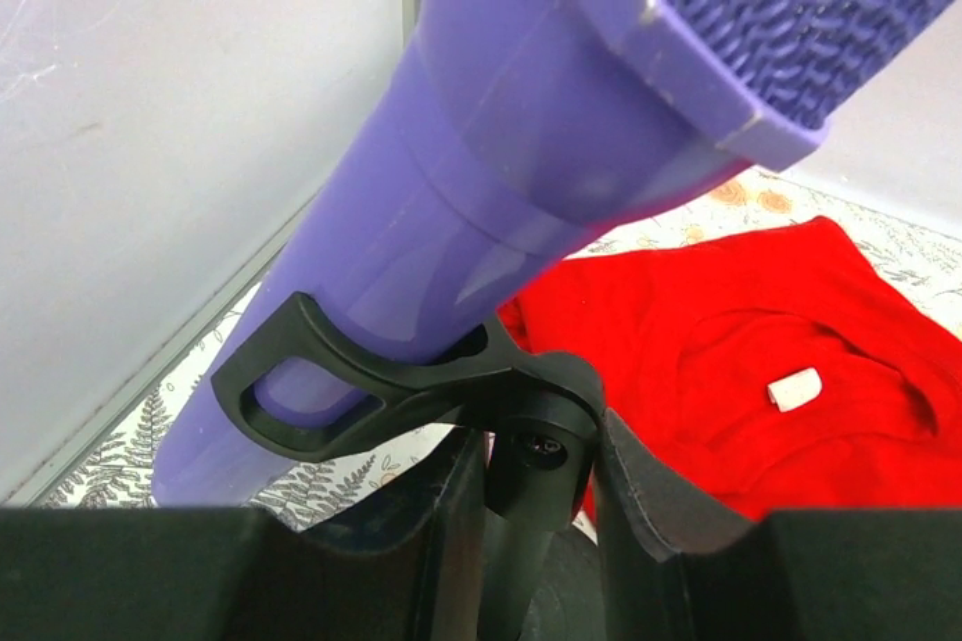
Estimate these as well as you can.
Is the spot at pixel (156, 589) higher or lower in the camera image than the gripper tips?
lower
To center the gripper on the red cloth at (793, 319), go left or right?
right
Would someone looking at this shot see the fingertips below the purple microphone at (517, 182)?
yes
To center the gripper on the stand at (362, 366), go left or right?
left
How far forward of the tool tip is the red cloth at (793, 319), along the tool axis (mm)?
149 mm
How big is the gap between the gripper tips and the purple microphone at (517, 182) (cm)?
8.3 cm
